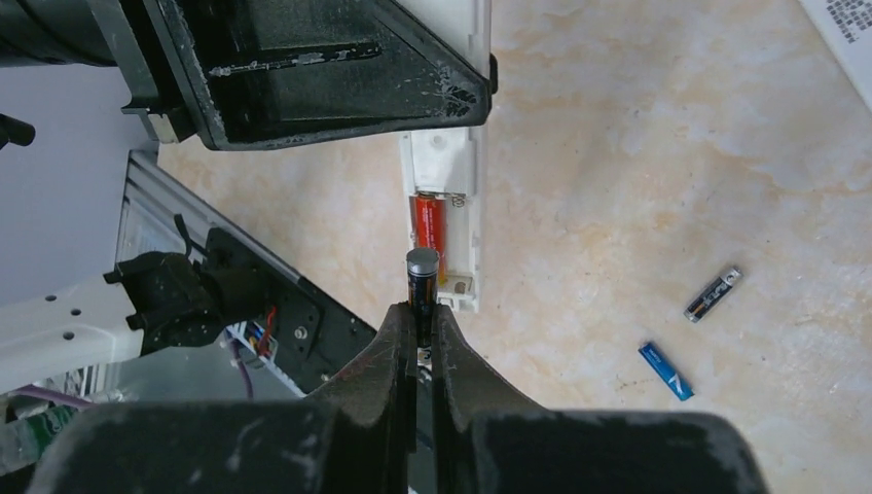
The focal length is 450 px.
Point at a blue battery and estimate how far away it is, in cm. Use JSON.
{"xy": [649, 350], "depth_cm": 30.4}
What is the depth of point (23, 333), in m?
0.316
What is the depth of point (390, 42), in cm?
12.3
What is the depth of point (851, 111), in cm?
24.2
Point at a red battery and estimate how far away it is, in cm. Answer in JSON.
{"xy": [428, 205], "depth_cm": 16.3}
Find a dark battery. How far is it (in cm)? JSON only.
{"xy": [722, 285], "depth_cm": 27.6}
